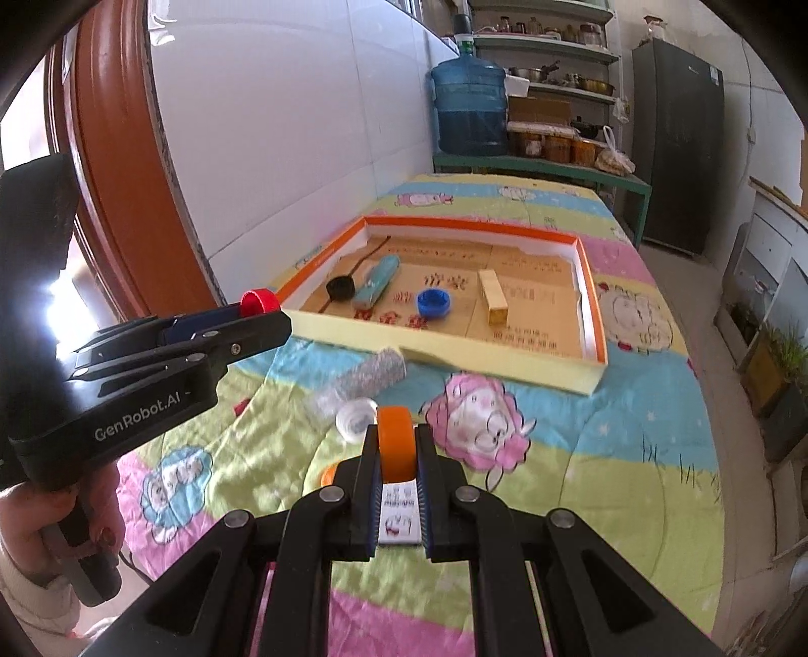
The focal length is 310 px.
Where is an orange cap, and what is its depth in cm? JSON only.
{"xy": [397, 442], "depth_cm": 9.8}
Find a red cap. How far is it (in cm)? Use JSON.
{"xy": [259, 302], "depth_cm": 15.5}
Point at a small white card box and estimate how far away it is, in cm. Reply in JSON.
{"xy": [400, 513], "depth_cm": 15.4}
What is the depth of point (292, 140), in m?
0.35
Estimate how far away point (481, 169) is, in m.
0.93
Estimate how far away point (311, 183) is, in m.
0.42
